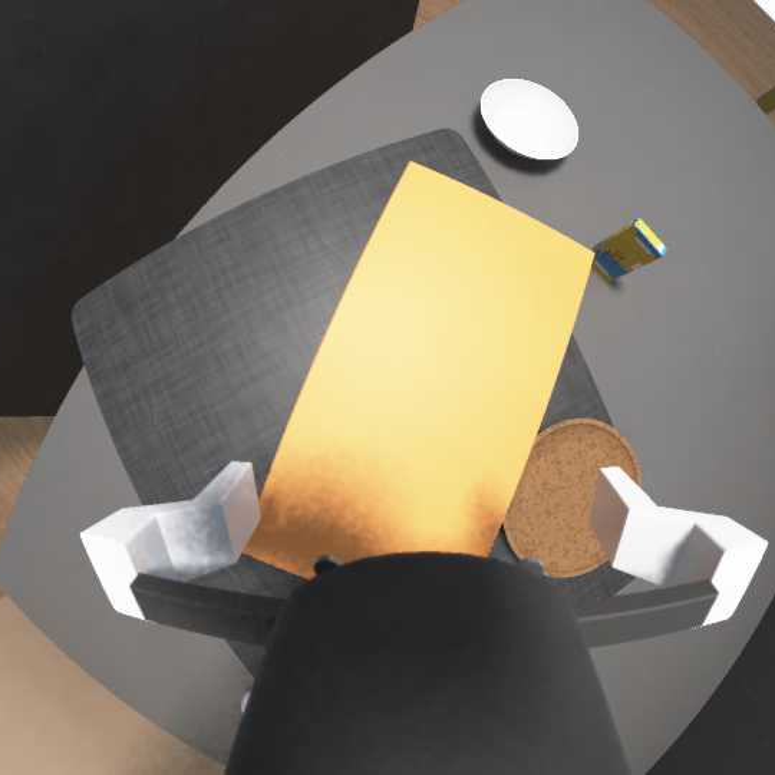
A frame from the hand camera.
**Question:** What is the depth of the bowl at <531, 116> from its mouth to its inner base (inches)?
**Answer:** 1

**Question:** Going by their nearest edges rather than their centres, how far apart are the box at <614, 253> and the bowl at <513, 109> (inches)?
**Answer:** 3

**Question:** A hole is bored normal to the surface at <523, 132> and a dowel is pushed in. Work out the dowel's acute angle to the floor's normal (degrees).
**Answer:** 0

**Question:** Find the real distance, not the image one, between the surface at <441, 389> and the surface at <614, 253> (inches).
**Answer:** 8

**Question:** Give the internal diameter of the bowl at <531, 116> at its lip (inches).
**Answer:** 4

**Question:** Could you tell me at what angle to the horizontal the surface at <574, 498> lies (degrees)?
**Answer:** 0

